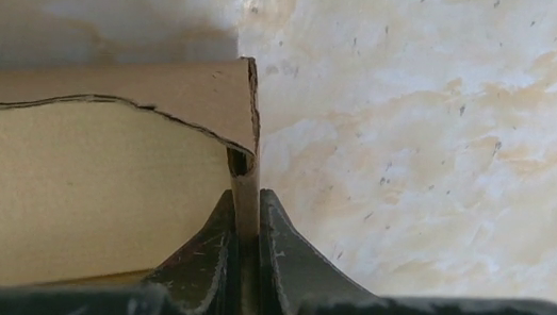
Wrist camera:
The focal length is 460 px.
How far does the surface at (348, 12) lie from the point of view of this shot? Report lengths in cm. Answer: approx. 14.7 centimetres
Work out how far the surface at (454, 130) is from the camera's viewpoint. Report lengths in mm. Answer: approx. 186 millimetres
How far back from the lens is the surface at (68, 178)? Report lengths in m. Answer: approx. 0.151 metres
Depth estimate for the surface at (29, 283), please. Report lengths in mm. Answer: approx. 170 millimetres
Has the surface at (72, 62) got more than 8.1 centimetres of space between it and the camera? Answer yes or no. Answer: yes
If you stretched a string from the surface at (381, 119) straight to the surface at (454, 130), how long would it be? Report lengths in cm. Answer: approx. 3.4 centimetres
